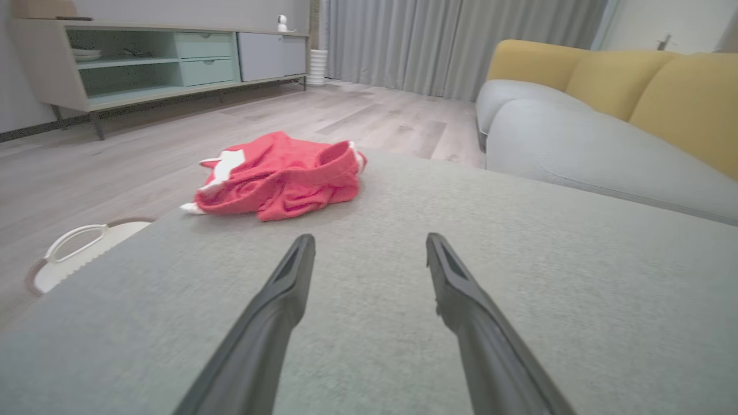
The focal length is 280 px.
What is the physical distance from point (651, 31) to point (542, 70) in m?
0.702

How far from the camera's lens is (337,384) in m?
0.157

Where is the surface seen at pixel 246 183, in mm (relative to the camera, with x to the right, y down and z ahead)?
(-119, -36, 273)

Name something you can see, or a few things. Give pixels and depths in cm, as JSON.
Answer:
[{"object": "white basket", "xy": [74, 253], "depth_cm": 50.3}]

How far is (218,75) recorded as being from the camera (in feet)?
5.928

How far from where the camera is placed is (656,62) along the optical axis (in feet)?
4.027

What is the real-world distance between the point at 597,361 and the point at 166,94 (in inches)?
78.13

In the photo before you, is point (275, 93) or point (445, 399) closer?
point (445, 399)

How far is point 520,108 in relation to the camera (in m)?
1.195

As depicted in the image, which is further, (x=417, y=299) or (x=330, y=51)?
(x=330, y=51)

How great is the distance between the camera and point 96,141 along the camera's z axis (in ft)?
4.193

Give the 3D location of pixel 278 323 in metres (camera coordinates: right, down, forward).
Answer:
(-0.023, 0.027, 0.073)

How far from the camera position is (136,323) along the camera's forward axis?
0.177 meters

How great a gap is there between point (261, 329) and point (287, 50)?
9.198ft

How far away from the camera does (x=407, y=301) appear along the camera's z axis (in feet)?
0.659

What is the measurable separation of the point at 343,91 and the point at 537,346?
3196 millimetres

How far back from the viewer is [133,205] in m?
0.885

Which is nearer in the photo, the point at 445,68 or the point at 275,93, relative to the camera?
the point at 275,93
